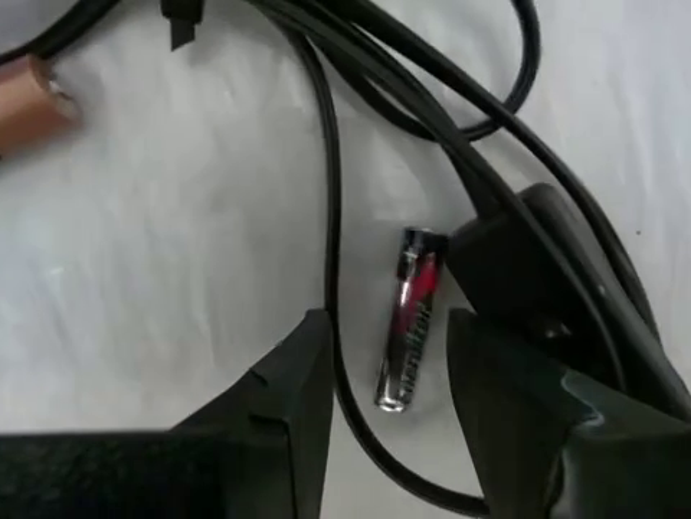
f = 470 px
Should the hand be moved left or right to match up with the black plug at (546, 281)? right
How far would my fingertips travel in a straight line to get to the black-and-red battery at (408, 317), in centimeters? 1
